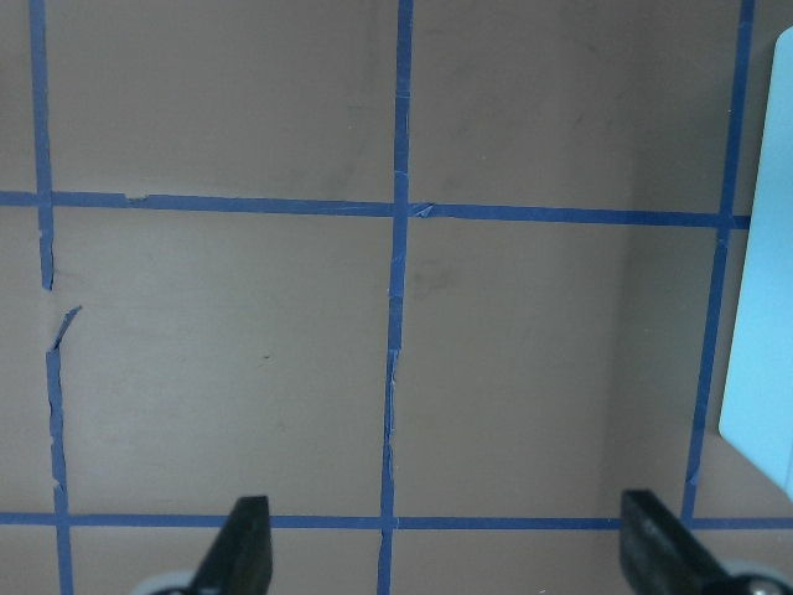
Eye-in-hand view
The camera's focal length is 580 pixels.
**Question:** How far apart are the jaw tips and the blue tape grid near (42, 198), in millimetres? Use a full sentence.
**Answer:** The gap between the jaw tips and the blue tape grid near (42, 198) is about 371 millimetres.

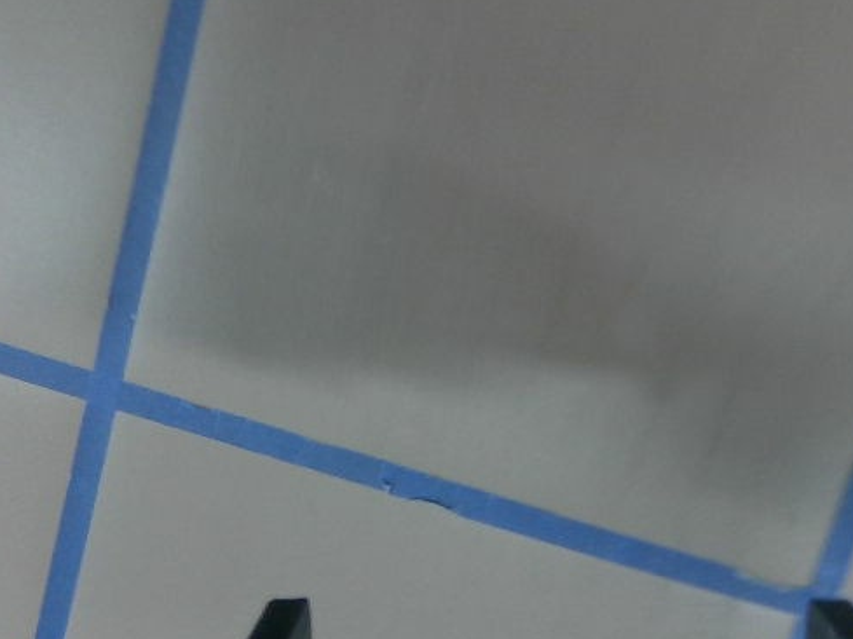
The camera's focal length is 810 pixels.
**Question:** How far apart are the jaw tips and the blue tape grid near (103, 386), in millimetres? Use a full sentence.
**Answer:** The gap between the jaw tips and the blue tape grid near (103, 386) is about 172 millimetres.

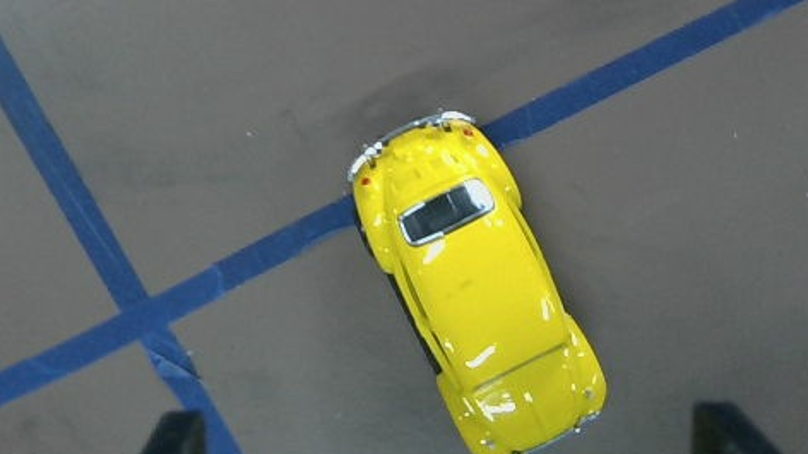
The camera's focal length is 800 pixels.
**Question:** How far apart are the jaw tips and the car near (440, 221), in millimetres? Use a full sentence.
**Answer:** The gap between the jaw tips and the car near (440, 221) is about 68 millimetres.

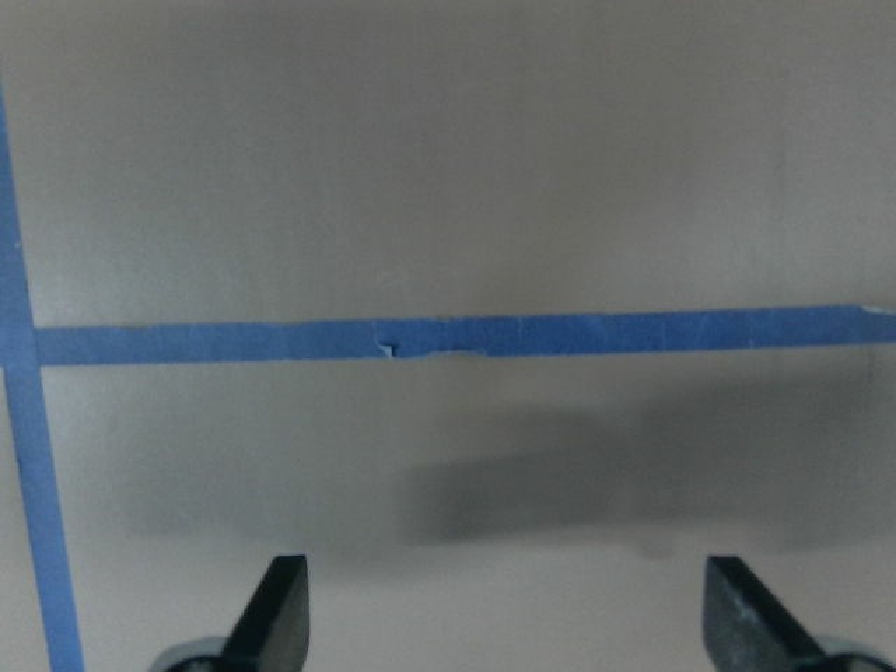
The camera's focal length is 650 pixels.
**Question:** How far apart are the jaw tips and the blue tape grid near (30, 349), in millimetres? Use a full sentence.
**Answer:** The gap between the jaw tips and the blue tape grid near (30, 349) is about 135 millimetres.

